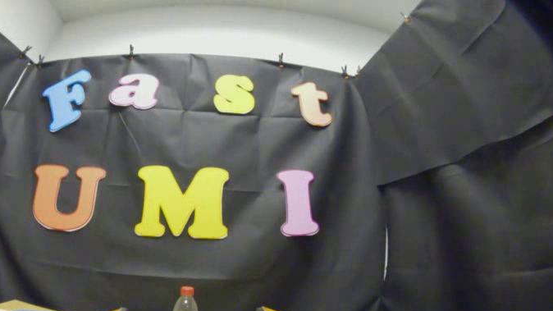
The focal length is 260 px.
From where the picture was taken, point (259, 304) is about 884 millimetres away.
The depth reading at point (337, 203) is 1142 millimetres.
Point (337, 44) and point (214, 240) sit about 1643 millimetres from each other.
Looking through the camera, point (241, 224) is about 999 millimetres away.
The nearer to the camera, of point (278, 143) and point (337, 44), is point (278, 143).
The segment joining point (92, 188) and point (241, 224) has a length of 630 millimetres.
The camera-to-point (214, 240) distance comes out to 940 millimetres.
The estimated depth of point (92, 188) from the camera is 852 millimetres.
